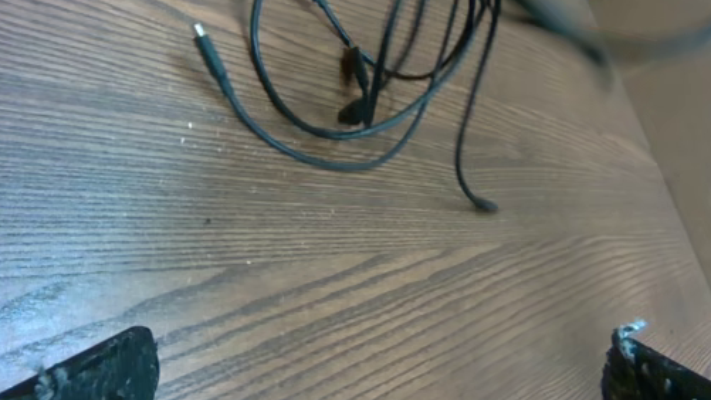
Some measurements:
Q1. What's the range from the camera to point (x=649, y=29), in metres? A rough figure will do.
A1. 0.87 metres

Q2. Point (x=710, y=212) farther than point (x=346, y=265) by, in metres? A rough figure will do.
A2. 0.50 metres

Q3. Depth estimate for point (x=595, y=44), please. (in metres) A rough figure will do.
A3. 0.87 metres

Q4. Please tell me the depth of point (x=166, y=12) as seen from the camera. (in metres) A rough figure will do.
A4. 0.27 metres

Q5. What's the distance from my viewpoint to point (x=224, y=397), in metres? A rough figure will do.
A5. 0.22 metres

